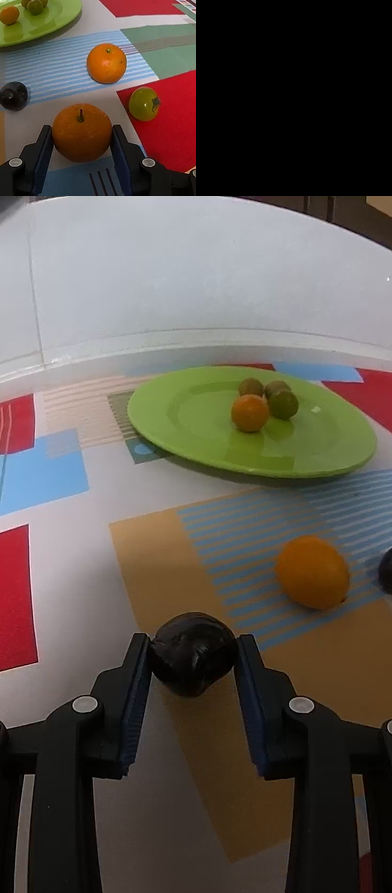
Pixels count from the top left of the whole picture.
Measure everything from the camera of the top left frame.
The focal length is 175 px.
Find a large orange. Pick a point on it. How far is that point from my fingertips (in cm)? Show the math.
Where the fingertips would meet: pixel (83, 130), depth ≈ 12.9 cm
Large orange: pixel (82, 133), depth ≈ 10.0 cm
Ahead = object depth - fingertip depth = 10.0 - 12.9 = -2.9 cm
Right of the fingertips ≈ -0.1 cm
Down from the fingertips ≈ -0.7 cm
Total distance = √(ahead² + right² + down²) = √((-2.9)² + (-0.1)² + (-0.7)²) = 3.0 cm
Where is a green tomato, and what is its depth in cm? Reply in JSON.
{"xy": [144, 104], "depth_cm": 13.7}
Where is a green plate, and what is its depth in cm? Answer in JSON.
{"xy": [56, 21], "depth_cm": 24.7}
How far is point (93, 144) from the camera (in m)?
0.101
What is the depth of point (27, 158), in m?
0.079
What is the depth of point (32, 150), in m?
0.085
